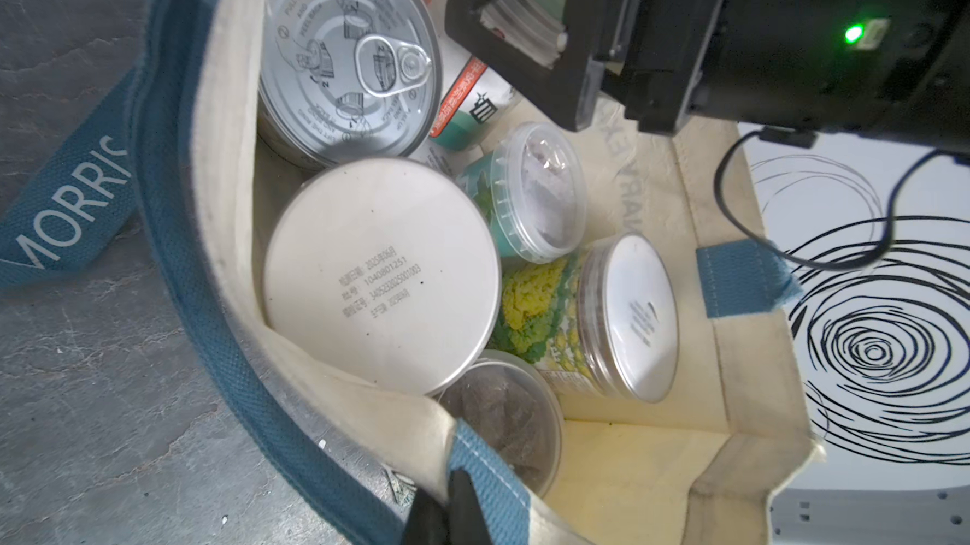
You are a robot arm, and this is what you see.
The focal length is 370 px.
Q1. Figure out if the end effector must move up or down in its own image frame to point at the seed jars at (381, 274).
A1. Up

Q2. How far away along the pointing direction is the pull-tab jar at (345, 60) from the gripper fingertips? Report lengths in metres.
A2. 0.102 m

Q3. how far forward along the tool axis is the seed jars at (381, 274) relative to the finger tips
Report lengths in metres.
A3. 0.052 m

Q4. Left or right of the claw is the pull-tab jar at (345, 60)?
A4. Left

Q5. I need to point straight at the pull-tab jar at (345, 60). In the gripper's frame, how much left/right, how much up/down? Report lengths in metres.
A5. 0.038 m left; 0.094 m up

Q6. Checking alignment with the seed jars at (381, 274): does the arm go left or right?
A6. Left

